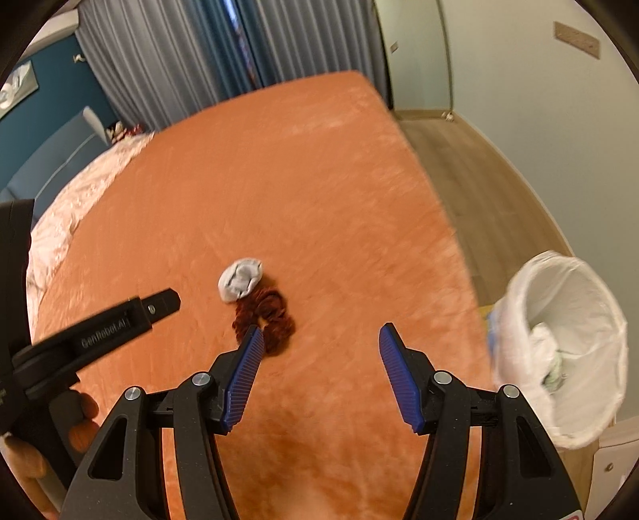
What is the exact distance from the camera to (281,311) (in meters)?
0.29

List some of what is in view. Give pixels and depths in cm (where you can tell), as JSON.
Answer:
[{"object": "scrunchie", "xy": [263, 315], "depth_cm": 28.8}, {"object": "lined trash bin", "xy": [559, 343]}]

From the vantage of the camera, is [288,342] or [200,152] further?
[200,152]

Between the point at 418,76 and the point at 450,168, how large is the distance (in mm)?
915

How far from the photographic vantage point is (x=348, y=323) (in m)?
0.28

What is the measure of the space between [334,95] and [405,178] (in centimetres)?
61.5

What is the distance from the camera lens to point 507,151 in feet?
3.23

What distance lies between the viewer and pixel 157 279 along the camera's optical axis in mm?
397

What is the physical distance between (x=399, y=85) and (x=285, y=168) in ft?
5.33

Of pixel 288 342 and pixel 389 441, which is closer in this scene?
pixel 389 441

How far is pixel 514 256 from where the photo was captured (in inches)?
30.69

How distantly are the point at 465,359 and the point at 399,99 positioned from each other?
6.417 feet

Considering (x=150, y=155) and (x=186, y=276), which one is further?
(x=150, y=155)

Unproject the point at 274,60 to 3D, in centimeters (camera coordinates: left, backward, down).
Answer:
(33.2, -128.9, -150.1)

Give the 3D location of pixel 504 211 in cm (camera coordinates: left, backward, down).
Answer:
(-86.1, -90.9, -27.1)

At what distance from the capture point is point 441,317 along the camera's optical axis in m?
0.26

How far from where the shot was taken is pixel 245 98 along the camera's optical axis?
3.535 ft

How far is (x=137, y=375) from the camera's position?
284mm
